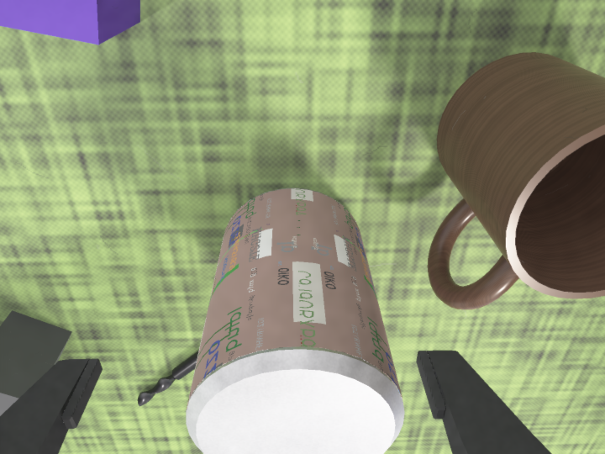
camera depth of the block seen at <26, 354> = 245 mm
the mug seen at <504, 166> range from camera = 147 mm
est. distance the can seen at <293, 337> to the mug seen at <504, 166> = 89 mm
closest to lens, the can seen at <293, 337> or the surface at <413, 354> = The can seen at <293, 337>
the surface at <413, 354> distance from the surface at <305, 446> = 157 mm
